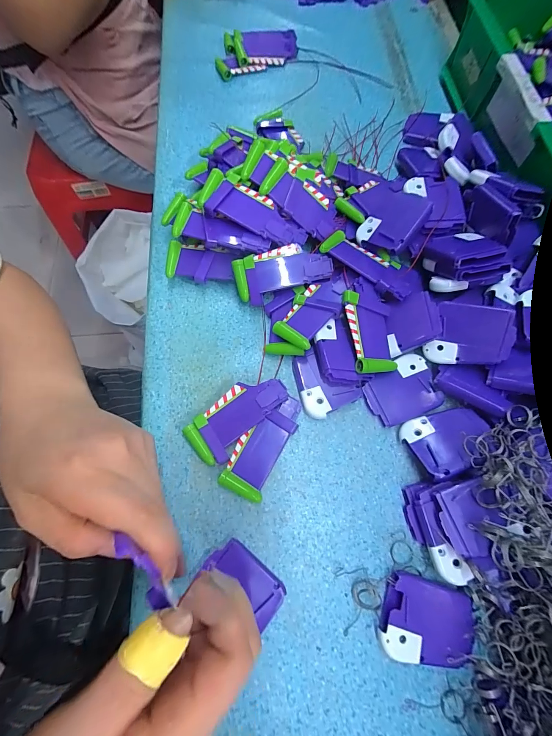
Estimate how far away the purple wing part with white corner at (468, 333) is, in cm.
26.3
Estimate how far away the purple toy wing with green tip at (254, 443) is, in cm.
26.6
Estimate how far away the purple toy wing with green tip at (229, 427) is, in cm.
27.0
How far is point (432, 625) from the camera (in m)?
0.22
